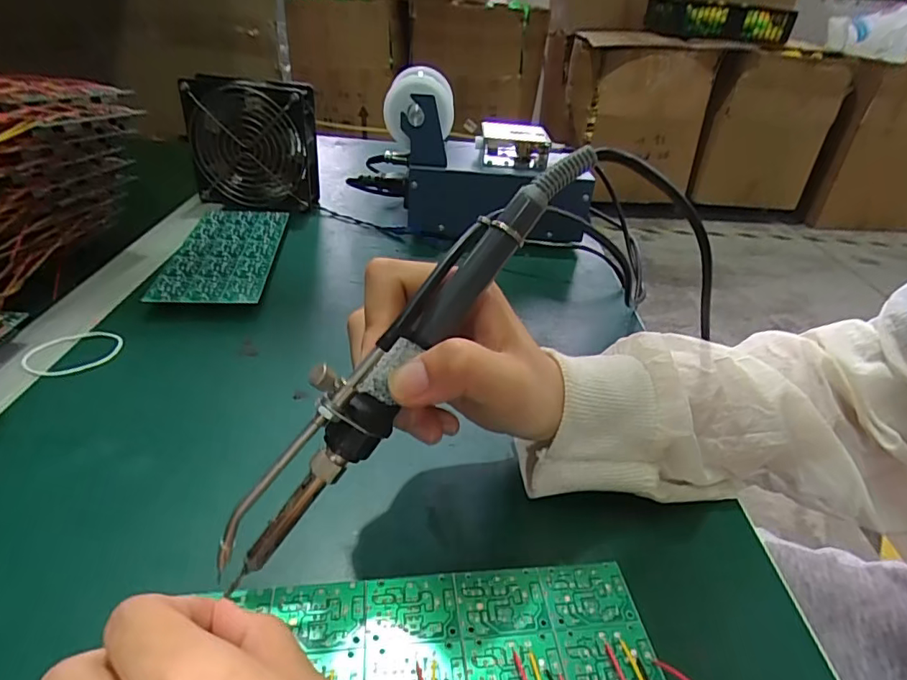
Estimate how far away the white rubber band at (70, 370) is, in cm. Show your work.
Edges: (21, 367), (124, 341)
Physical size across the view ≈ 6.6 cm
Size in pixels = sqrt((124 - 21)^2 + (367 - 341)^2) = 106 px
Focal length ≈ 520 px
Depth = focal length * physical size / size in pixels = 520 * 6.6 / 106 = 32.4 cm
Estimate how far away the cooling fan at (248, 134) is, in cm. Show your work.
Edges: (187, 140), (317, 140)
Physical size across the view ≈ 13.0 cm
Size in pixels = 317 - 187 = 130 px
Depth = focal length * physical size / size in pixels = 520 * 13.0 / 130 = 52.0 cm
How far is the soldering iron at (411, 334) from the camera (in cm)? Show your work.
Edges: (559, 160), (226, 596)
Physical size across the view ≈ 19.9 cm
Size in pixels = sqrt((559 - 226)^2 + (596 - 160)^2) = 549 px
Depth = focal length * physical size / size in pixels = 520 * 19.9 / 549 = 18.8 cm
